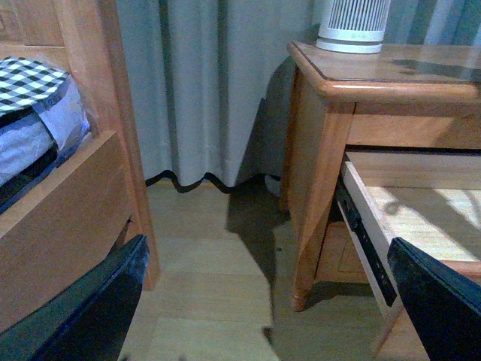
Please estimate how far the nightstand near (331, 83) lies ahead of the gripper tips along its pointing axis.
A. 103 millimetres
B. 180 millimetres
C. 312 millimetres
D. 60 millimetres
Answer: C.
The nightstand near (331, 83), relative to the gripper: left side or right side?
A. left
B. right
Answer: B.
